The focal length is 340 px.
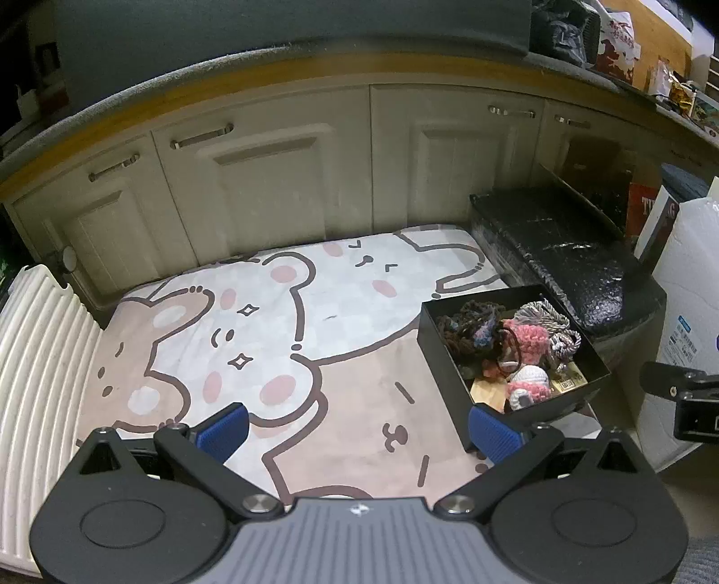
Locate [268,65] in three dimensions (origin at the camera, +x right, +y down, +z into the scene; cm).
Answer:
(-12.6, -32.8, 34.5)

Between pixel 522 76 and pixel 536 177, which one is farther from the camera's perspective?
pixel 536 177

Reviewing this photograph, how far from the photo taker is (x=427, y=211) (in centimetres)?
62.1

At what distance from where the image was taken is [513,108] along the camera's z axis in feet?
1.552

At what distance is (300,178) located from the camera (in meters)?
0.519

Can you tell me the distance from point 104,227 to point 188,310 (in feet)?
0.777

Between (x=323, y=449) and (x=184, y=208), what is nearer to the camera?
(x=323, y=449)

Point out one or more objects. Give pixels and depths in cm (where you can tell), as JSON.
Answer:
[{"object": "white ribbed panel", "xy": [40, 381]}, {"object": "black open box", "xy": [441, 359], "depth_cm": 36.1}, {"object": "cartoon bear mat", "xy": [278, 323], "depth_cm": 47.5}]

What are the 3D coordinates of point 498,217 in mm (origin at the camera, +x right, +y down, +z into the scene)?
(236, -161, 534)

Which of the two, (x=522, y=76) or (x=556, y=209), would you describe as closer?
(x=522, y=76)

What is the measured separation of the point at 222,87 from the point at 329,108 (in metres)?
0.168

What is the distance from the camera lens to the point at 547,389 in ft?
1.003

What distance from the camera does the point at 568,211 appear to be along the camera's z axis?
20.62 inches

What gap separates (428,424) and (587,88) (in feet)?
2.197

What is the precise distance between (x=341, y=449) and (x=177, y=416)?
215 mm

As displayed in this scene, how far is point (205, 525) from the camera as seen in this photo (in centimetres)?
4.6

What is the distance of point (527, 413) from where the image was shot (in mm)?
288

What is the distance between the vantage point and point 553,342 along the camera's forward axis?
1.136 feet
